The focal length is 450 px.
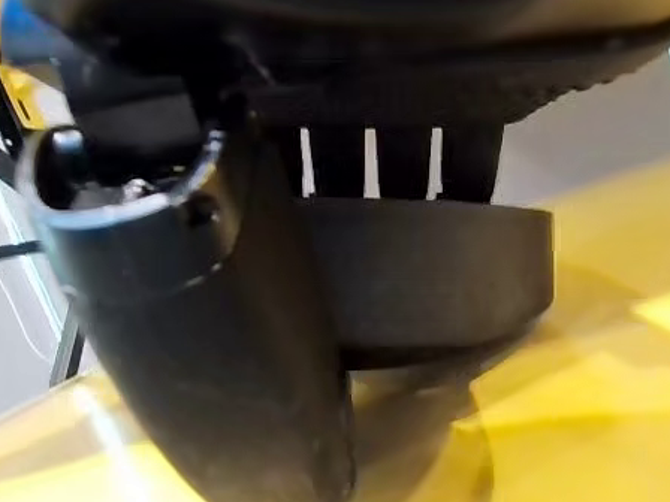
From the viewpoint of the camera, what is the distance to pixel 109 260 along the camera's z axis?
0.189 ft

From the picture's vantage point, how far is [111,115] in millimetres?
61

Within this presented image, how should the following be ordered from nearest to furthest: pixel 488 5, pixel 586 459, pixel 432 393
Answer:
pixel 488 5, pixel 586 459, pixel 432 393

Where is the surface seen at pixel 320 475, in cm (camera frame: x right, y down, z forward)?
(-0.2, 3.9, 7.9)

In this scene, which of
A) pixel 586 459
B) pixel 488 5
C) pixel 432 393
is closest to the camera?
pixel 488 5

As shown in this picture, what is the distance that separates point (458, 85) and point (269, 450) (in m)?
0.064

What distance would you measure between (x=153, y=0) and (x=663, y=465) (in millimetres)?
101

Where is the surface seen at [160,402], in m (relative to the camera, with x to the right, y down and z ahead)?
(-0.026, 0.022, 0.069)

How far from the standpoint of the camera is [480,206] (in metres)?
0.100

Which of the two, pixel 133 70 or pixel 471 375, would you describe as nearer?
pixel 133 70

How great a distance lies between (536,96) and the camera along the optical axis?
0.068 meters

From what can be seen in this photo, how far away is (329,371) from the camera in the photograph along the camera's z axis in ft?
0.255

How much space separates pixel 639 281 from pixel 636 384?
0.208ft

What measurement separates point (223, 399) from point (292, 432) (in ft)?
0.043

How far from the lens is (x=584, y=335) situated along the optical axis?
124 millimetres

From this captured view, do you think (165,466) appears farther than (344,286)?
Yes

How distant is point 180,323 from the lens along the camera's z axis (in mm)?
62

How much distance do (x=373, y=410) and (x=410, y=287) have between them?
53 mm

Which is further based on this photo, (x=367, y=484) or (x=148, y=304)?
(x=367, y=484)

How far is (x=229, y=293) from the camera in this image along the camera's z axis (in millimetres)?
61

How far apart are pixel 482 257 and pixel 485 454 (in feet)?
0.137

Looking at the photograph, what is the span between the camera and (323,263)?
0.085 m

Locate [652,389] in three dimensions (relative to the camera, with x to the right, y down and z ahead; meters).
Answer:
(0.066, 0.029, 0.092)
